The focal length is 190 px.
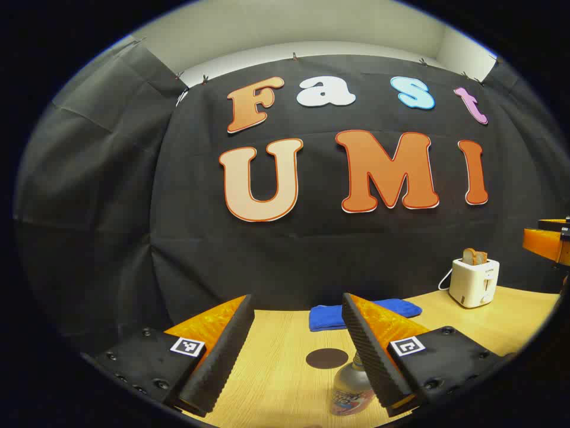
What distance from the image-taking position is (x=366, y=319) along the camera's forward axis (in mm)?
92

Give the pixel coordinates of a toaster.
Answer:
[473, 281]

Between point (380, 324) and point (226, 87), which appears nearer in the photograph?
point (380, 324)

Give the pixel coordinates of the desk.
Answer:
(282, 381)

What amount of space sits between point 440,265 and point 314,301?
19.34 inches

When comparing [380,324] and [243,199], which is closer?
[380,324]

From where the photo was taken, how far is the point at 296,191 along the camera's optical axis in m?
0.59

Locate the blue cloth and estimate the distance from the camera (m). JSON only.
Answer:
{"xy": [329, 318], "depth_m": 0.483}

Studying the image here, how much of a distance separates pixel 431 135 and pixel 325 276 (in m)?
0.73

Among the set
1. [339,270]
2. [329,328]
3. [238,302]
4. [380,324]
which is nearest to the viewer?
[380,324]

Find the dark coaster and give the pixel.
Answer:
[328,358]

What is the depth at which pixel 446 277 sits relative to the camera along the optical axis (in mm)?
492

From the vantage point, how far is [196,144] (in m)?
0.67

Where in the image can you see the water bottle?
(351,389)

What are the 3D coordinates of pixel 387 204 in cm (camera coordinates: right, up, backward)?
(32.1, 3.4, -53.7)

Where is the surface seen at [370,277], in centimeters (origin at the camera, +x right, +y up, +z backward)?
(28.3, -24.2, -55.7)

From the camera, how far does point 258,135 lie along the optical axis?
24.80 inches

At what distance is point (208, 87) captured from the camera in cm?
72.8

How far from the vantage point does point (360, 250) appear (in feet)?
1.84

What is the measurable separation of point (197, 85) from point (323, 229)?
1.07m

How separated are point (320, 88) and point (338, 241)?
2.241 ft

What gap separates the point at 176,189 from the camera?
64.5cm
